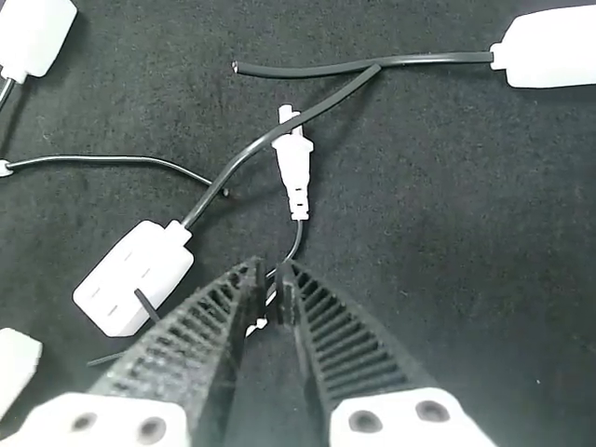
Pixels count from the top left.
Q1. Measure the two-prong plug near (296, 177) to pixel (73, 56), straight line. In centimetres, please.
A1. 15.7 centimetres

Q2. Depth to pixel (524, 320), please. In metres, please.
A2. 0.177 metres

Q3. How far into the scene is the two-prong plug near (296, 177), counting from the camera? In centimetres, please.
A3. 19.4 centimetres

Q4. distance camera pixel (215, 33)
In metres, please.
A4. 0.233 metres

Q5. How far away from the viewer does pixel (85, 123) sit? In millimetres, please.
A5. 233 millimetres

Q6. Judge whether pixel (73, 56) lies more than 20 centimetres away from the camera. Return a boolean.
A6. true

